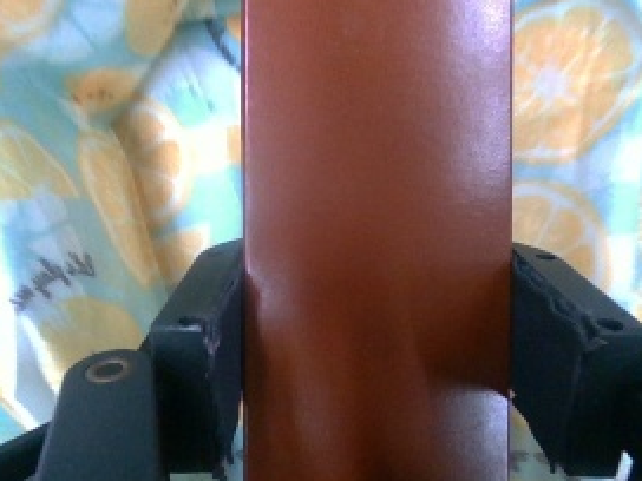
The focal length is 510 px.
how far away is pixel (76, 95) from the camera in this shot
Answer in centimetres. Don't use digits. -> fifteen centimetres
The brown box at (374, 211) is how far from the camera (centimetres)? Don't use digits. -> nine centimetres
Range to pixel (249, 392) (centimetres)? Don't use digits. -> nine centimetres
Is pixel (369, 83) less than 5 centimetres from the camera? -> no
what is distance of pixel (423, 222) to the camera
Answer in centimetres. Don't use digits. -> nine centimetres
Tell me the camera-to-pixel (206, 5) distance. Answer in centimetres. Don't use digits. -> eighteen centimetres
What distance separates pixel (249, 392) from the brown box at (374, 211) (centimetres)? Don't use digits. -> four centimetres
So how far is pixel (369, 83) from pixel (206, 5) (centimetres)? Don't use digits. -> twelve centimetres
